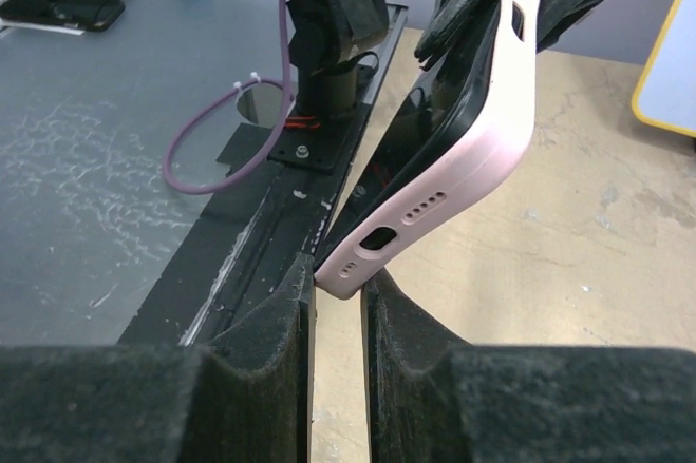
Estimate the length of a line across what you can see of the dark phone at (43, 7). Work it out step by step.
Real span ≈ 16.5 cm
Opposite edges: (3, 4), (118, 15)
Span in the image = sqrt((118 - 3)^2 + (15 - 4)^2) = 116 px
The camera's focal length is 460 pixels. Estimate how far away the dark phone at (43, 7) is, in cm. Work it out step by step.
Distance from the camera = focal length * real span / span in the image = 460 * 16.5 / 116 = 65.4 cm
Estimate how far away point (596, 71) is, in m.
0.61
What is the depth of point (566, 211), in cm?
43.9
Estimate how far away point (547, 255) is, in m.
0.40
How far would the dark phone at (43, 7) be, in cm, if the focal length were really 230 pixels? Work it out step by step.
Distance from the camera = focal length * real span / span in the image = 230 * 16.5 / 116 = 32.7 cm
